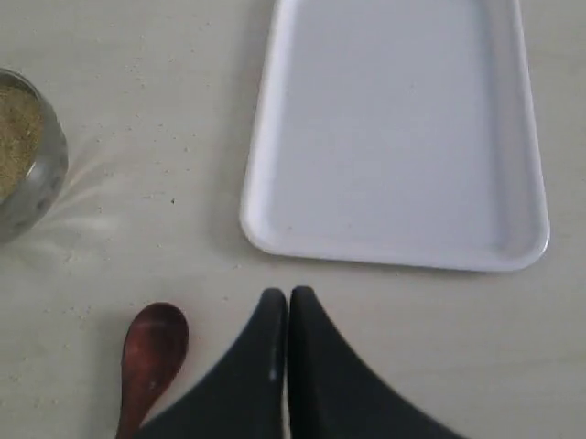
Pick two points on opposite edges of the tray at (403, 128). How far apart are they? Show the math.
Physical span ≈ 21.0 cm
Edges: (253, 135), (536, 135)
Span in the image = 536 - 253 = 283 px
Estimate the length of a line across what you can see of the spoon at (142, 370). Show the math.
Physical span ≈ 3.3 cm
Edges: (121, 368), (176, 375)
Span in the image = √((176 - 121)² + (375 - 368)²) = 55 px
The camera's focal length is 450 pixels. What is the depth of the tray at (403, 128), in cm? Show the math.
Distance = focal length · physical span / span in the image = 450 · 21.0 / 283 = 33.4 cm
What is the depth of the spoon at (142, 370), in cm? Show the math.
Distance = focal length · physical span / span in the image = 450 · 3.3 / 55 = 27.0 cm
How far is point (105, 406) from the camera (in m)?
0.277
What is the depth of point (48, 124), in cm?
31.0
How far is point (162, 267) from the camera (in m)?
0.318
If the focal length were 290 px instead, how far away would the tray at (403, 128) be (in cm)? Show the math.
Distance = focal length · physical span / span in the image = 290 · 21.0 / 283 = 21.5 cm
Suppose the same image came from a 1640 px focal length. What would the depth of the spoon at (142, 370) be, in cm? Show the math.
Distance = focal length · physical span / span in the image = 1640 · 3.3 / 55 = 98.4 cm
